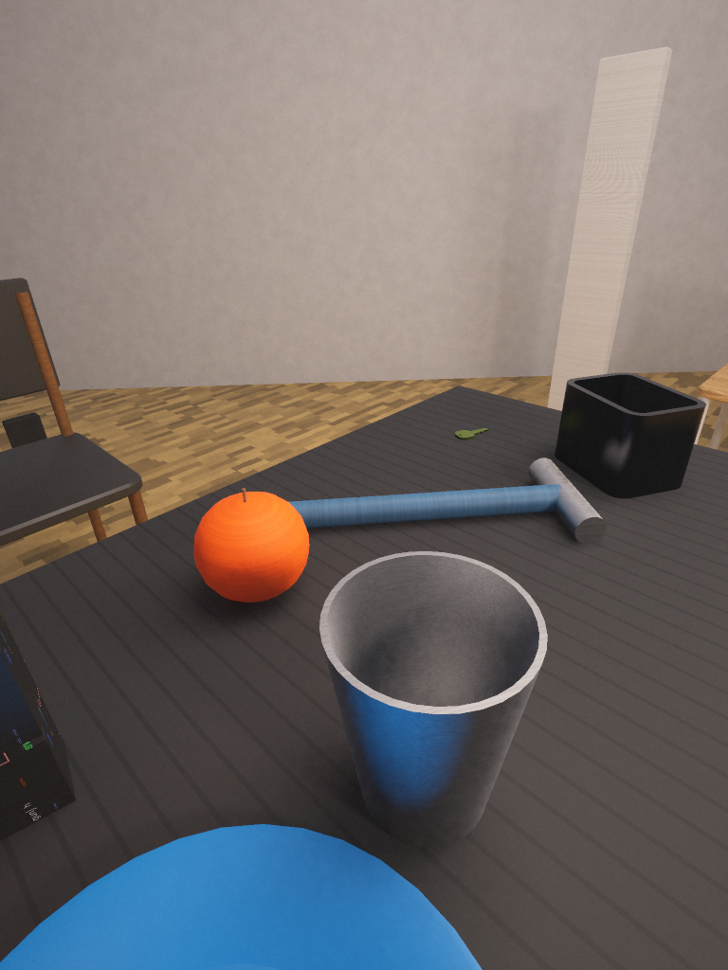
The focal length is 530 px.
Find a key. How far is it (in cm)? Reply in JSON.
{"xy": [468, 434], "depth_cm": 64.1}
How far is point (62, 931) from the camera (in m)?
0.209
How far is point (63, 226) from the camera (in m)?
2.751
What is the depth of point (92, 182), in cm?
265.4
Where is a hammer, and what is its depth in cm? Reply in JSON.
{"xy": [465, 505], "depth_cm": 47.0}
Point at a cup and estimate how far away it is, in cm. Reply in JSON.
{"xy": [432, 659], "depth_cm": 27.7}
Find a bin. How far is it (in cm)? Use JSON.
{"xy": [626, 437], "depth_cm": 48.1}
